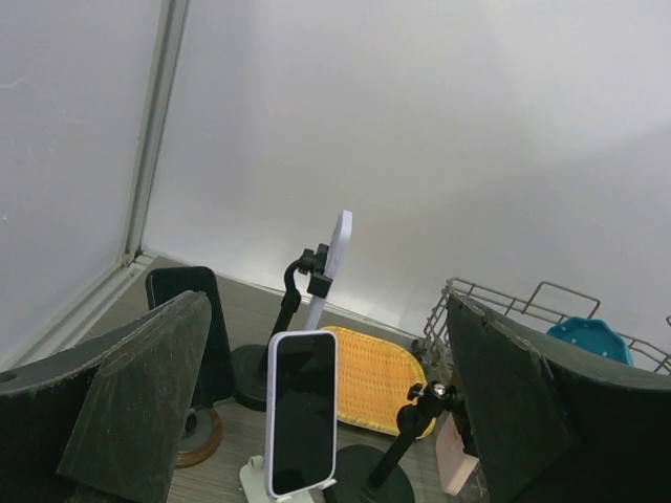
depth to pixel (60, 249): 54.2 cm
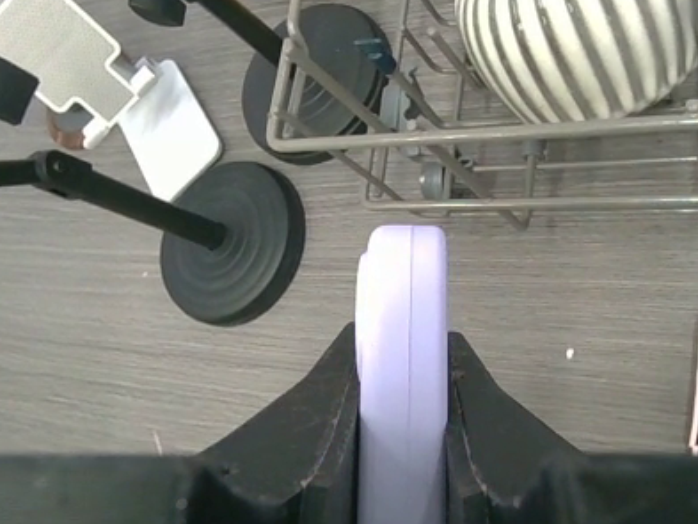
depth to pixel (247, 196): 46.2 cm
